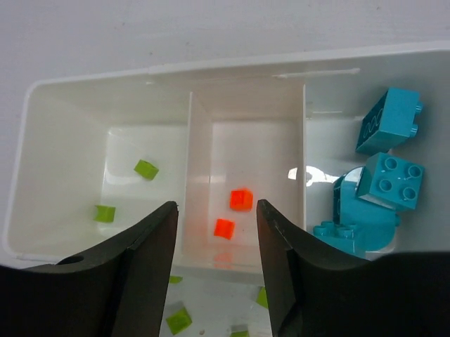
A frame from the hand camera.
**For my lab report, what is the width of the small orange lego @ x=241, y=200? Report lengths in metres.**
0.021 m

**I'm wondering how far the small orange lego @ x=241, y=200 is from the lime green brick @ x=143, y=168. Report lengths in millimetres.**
102 mm

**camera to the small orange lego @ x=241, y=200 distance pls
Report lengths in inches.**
10.2 in

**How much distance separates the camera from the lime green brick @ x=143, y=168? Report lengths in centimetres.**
27.5 cm

